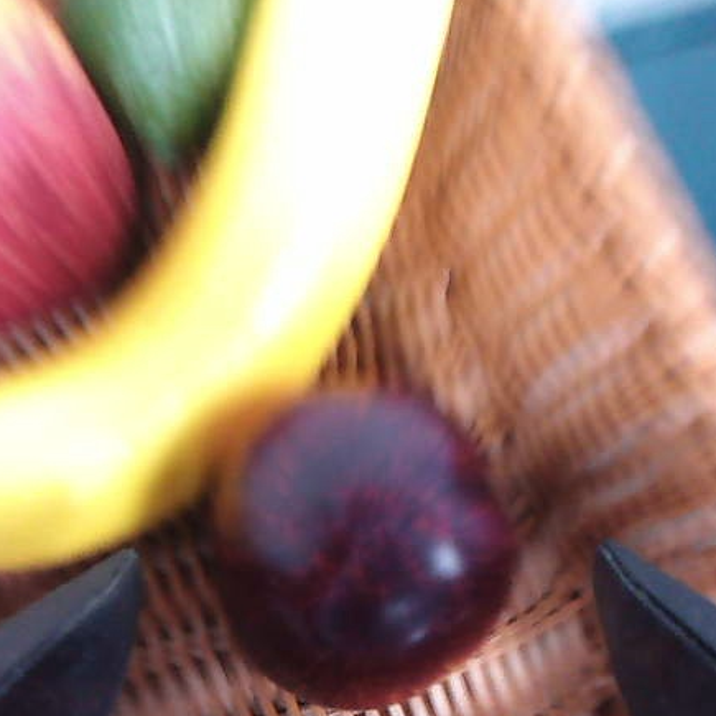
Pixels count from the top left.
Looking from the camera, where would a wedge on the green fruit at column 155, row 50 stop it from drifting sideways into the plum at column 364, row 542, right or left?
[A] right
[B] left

A

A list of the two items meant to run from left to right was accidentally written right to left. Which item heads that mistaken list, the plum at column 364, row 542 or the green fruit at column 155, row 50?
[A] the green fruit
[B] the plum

B

